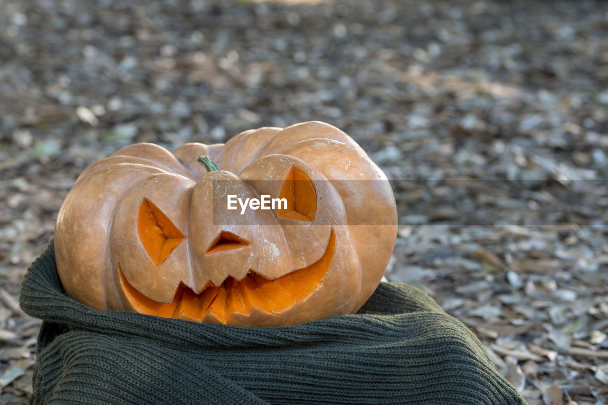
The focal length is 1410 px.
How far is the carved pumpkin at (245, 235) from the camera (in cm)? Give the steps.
Endpoints: (54, 254), (396, 211)
Physical size ≈ 31.9 cm
Size in pixels = √((396 - 54)² + (254 - 211)²) = 345 px
Depth = focal length × physical size / size in pixels = 1410 × 31.9 / 345 = 130.4 cm
